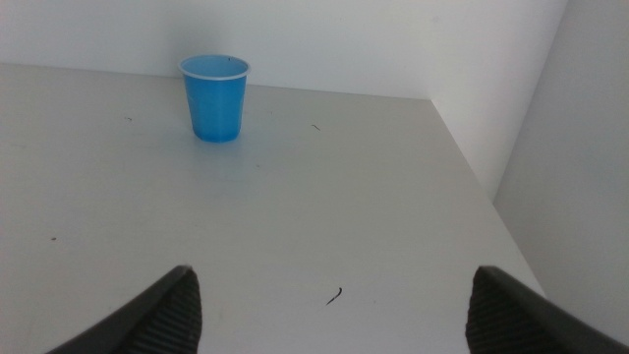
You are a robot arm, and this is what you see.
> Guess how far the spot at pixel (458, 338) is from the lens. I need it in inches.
about 11.4 in
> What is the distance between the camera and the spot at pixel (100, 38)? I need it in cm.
about 59.0 cm
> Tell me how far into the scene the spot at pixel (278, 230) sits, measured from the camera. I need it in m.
about 0.366 m
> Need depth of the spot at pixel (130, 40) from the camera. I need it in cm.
about 59.3 cm
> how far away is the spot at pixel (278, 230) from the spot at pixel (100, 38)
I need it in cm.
about 40.7 cm
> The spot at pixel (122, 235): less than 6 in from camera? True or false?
false
